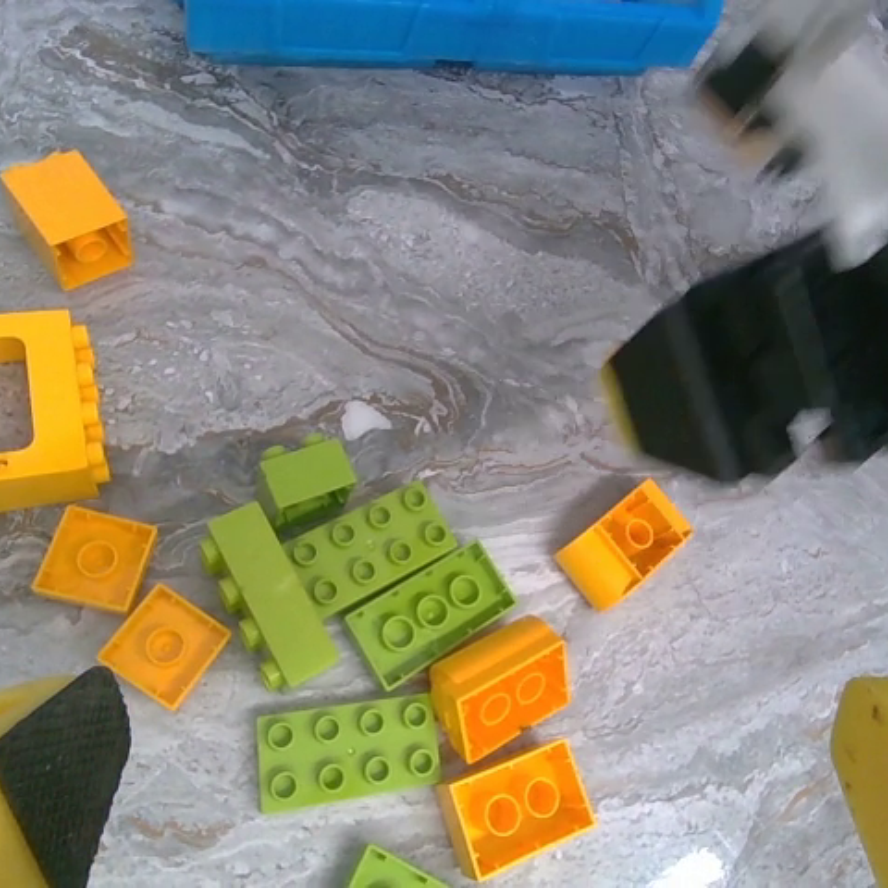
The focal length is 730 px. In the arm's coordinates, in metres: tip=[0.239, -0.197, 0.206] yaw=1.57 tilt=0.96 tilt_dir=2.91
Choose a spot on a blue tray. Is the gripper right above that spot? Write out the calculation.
Blue tray: at (493, 36)
Spot straight below the gripper: (309, 777)
Error right in the picture ≈ 0.057 m
Error up in the picture ≈ 0.366 m
Picture right, in the arm's axes = (cos(yaw), sin(yaw)) = (cos(1.57), sin(1.57)) = (0.001, 1.000)
Picture up, in the arm's axes = (-sin(yaw), cos(yaw)) = (-1.000, 0.001)
Move = error right · picture right + error up · picture up = 0.057 · (0.001, 1.000) + 0.366 · (-1.000, 0.001) = (-0.366, 0.057) m
Target = tip + move = (0.239, -0.197) + (-0.366, 0.057) = (-0.127, -0.140) m
Distance to move = √((-0.366)² + 0.057²) = 0.370 m
Lined up (within 0.02 m)? 0.370 ≥ 0.02, so no
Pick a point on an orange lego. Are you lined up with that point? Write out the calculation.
Orange lego: at (644, 528)
Spot straight below the gripper: (309, 777)
Error right in the picture ≈ 0.134 m
Error up in the picture ≈ 0.102 m
Picture right, in the arm's axes = (cos(yaw), sin(yaw)) = (cos(1.57), sin(1.57)) = (0.001, 1.000)
Picture up, in the arm's axes = (-sin(yaw), cos(yaw)) = (-1.000, 0.001)
Move = error right · picture right + error up · picture up = 0.134 · (0.001, 1.000) + 0.102 · (-1.000, 0.001) = (-0.102, 0.134) m
Target = tip + move = (0.239, -0.197) + (-0.102, 0.134) = (0.137, -0.063) m
Distance to move = √((-0.102)² + 0.134²) = 0.168 m
Lined up (within 0.02 m)? 0.168 ≥ 0.02, so no
